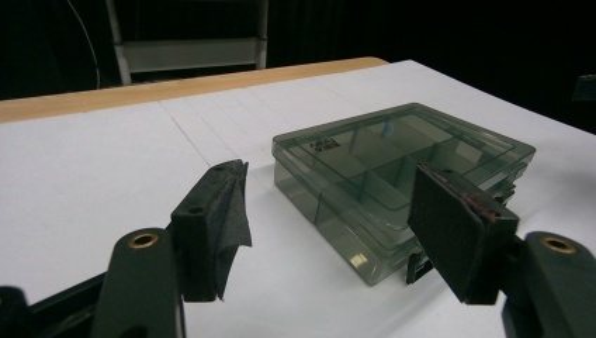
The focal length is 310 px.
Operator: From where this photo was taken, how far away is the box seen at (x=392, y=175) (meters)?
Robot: It's roughly 0.268 meters from the lens.
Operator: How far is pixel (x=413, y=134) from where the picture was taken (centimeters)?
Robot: Estimated at 31.1 centimeters.
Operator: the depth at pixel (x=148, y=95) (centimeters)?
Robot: About 42.3 centimeters.
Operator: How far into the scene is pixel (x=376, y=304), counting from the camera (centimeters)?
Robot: 19.6 centimeters from the camera.
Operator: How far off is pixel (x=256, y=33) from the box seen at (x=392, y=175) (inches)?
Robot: About 65.0 inches apart.
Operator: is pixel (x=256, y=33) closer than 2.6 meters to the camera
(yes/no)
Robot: yes
